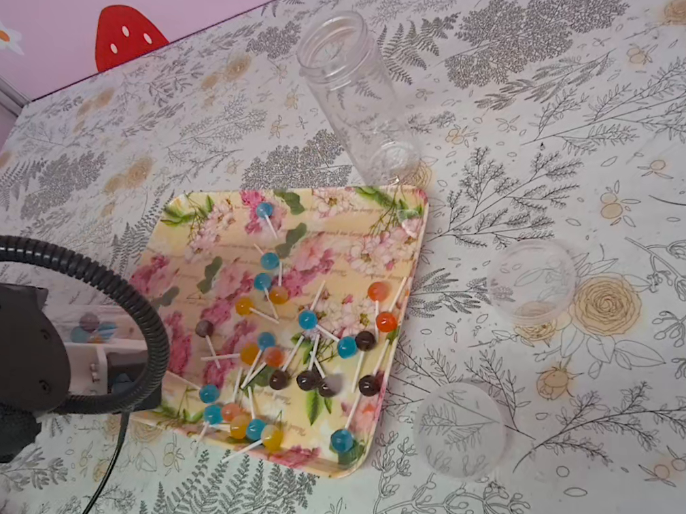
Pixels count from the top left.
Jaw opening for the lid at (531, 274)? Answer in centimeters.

Maybe 5.6 centimeters.

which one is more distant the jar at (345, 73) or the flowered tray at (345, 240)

The more distant is the flowered tray.

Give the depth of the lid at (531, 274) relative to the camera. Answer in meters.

The depth is 0.313 meters.

